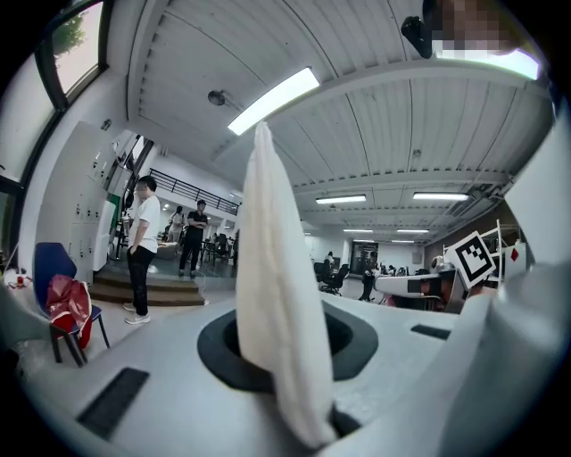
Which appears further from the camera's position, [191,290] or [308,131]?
[191,290]

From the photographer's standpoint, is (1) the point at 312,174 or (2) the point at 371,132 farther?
(1) the point at 312,174

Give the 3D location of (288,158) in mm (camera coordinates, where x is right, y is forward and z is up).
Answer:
(99, 2385, 1261)

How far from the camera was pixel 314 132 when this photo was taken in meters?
1.70

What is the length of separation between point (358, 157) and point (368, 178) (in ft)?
2.08

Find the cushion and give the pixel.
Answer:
[272,304]

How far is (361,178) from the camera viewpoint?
97.41 inches

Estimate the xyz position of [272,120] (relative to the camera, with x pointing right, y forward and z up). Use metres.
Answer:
(-0.132, 1.395, 1.283)

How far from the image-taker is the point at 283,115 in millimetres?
1315

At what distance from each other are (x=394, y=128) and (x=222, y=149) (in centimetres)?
276.9

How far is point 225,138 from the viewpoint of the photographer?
200.1 centimetres

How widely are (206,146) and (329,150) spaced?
2292 mm

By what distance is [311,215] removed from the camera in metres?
4.92

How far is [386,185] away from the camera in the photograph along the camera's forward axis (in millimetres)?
2237

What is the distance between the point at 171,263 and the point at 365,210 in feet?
18.93

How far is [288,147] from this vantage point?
2105 mm

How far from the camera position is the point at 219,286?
2721 millimetres
